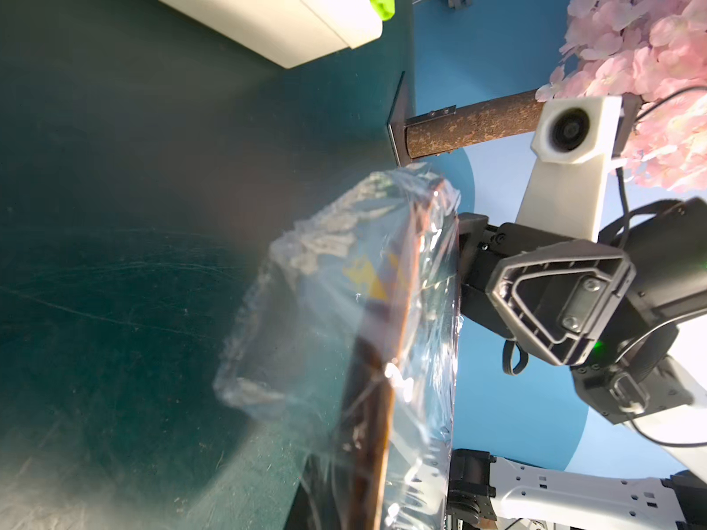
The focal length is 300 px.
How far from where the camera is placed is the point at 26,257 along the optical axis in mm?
96

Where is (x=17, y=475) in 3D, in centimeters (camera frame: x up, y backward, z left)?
(-6.7, -9.2, 11.5)

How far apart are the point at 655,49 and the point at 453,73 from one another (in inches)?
11.38

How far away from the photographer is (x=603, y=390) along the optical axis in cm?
23.9

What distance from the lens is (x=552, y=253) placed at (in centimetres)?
16.9

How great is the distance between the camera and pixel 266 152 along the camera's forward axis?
0.656 feet

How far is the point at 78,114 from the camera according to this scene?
0.356 ft

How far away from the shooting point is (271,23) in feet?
0.50

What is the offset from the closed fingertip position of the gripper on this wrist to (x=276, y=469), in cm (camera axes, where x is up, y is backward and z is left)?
(-8.9, -11.9, 5.2)

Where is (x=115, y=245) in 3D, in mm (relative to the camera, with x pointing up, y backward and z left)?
(8, -120, 100)

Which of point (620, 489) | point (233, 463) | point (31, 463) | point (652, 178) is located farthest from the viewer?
point (652, 178)

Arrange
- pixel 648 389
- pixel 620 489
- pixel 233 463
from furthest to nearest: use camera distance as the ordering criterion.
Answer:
pixel 620 489, pixel 648 389, pixel 233 463

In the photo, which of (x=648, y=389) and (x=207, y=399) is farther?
(x=648, y=389)

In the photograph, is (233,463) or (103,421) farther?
(233,463)

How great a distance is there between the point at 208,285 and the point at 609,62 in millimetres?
459

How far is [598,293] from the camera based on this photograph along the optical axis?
0.17 meters

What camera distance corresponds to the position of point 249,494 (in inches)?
7.38

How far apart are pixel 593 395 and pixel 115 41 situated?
36.7 cm

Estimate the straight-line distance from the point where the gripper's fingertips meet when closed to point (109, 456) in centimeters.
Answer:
10.3

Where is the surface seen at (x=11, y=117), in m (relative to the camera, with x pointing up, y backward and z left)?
(0.045, -0.093, 0.112)

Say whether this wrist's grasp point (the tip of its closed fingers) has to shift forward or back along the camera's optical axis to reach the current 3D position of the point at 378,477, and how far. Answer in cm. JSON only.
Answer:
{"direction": "back", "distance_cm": 2.3}

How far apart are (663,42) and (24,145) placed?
0.51 m

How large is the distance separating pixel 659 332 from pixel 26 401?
0.35m

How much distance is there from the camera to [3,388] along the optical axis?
0.09 metres

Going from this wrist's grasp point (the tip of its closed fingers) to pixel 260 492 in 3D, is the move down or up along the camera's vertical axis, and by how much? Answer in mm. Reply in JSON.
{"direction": "down", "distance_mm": 94}

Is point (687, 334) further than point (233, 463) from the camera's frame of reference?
Yes

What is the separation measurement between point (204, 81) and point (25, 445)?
6.50 inches
